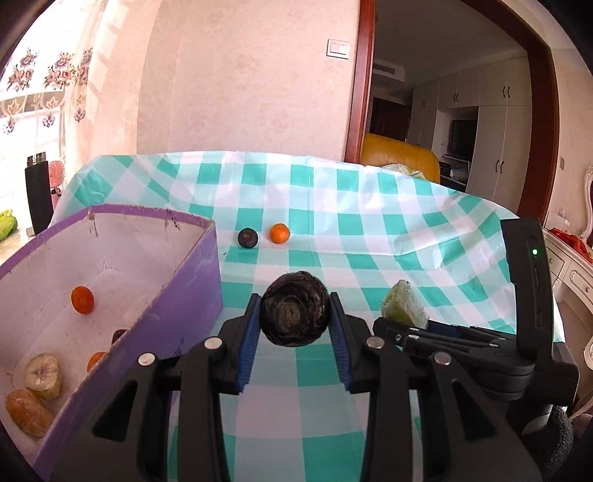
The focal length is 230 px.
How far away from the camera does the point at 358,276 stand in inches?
15.30

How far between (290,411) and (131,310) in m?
0.24

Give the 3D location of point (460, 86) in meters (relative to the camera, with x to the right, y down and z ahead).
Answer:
(2.081, -1.996, 1.782)

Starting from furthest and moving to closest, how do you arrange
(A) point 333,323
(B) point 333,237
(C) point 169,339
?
(B) point 333,237 → (C) point 169,339 → (A) point 333,323

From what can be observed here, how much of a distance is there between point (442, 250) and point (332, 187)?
0.982 feet

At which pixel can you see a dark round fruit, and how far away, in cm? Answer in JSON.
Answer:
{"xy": [295, 313], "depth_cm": 10.9}

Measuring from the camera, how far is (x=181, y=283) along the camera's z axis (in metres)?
0.16

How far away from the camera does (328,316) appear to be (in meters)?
0.11

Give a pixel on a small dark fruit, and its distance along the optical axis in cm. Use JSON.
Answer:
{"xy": [247, 237], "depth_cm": 43.4}

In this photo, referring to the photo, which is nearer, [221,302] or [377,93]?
[221,302]

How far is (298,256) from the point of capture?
429 millimetres

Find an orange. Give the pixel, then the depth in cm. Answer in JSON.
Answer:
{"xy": [279, 233], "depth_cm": 45.7}

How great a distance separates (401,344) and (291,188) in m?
0.43

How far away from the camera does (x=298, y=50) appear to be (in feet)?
2.22

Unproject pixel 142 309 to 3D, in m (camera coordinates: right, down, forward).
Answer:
(-0.208, 0.089, 0.249)

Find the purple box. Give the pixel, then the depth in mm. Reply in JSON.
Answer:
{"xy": [193, 282], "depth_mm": 185}

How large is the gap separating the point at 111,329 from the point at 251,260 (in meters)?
0.26

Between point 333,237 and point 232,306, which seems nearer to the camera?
point 232,306

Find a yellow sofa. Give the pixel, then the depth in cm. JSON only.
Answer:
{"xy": [400, 154], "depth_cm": 137.7}

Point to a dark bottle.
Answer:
(38, 193)

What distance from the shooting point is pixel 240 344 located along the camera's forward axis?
0.08 meters

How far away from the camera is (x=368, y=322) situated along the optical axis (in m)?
0.29

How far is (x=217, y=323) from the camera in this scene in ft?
0.86
